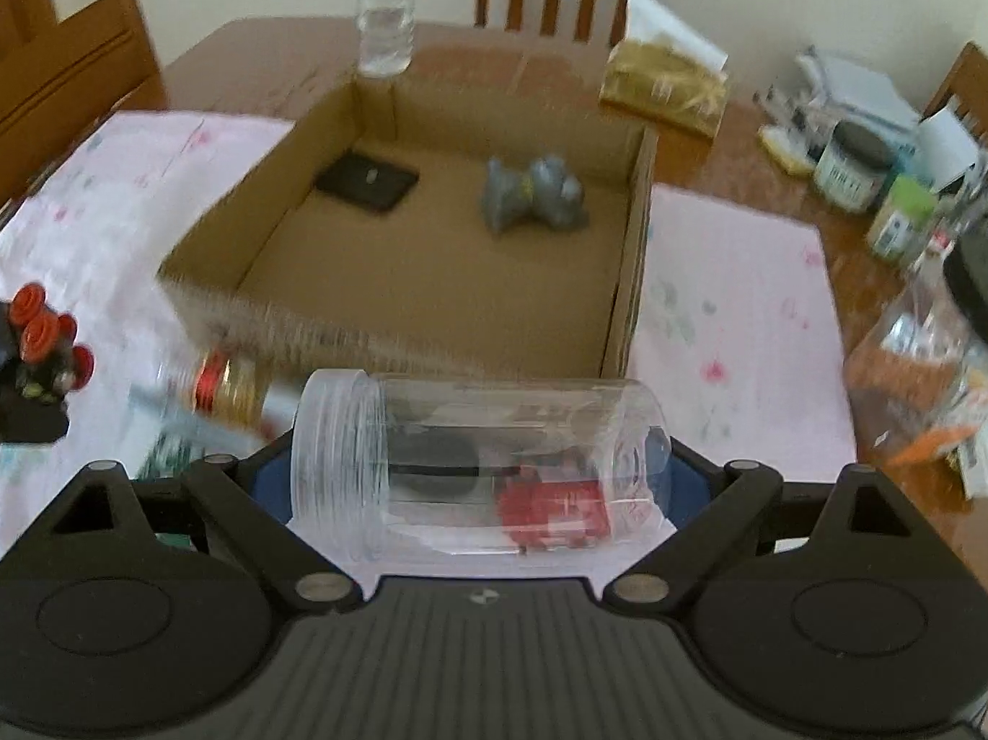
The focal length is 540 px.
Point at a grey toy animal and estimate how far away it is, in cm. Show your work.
Position in the image: (547, 195)
Opposite edges: (481, 197), (584, 190)
Span in the image = √((584 − 481)² + (197 − 190)²) = 103 px
True span ≈ 7.1 cm
Distance = focal length × true span ÷ span in the image = 540 × 7.1 ÷ 103 = 37.2 cm
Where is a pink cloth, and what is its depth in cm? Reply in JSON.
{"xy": [736, 345], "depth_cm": 34.1}
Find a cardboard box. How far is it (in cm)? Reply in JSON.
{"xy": [287, 273], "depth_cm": 34.4}
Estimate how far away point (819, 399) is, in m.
0.31
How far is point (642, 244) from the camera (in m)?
0.29
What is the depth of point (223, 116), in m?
0.48
